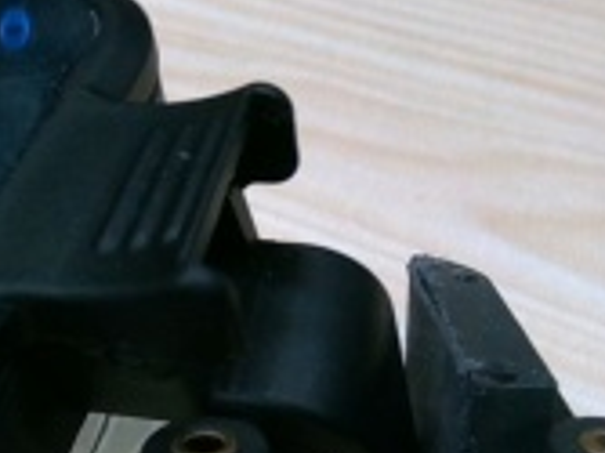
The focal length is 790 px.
How far is the spot at (483, 139) from me, looking through this camera in centimeters? No need to be exact. Answer: Approx. 20 cm
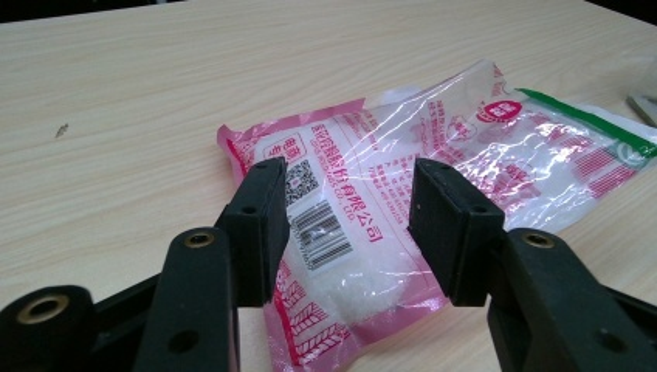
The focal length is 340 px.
How far is the spot at (171, 234) from me, looking through this camera in centimeters? No need to be exact. Answer: Approx. 19 cm
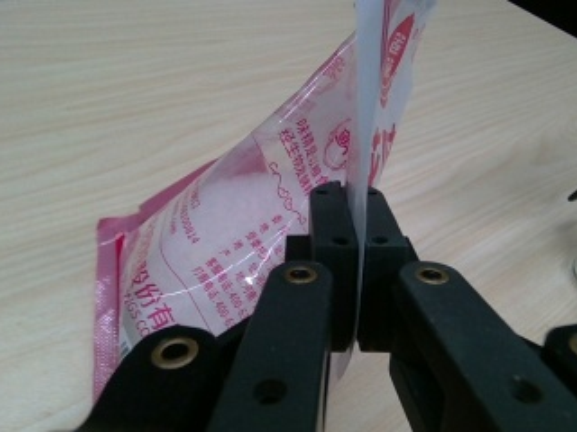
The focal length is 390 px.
How far is the spot at (148, 197) from me, looking through this camera in centimeters? No need to be exact. Answer: Approx. 23 cm
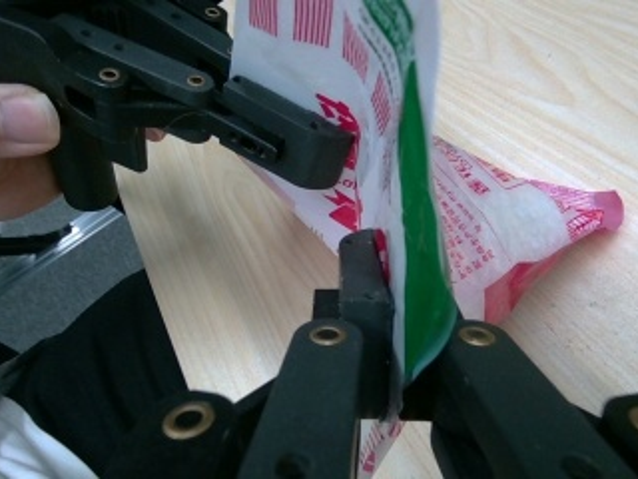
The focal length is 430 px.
How far is the spot at (130, 372) from me, looking through this camera in centimeters? No need to be exact. Answer: Approx. 32 cm
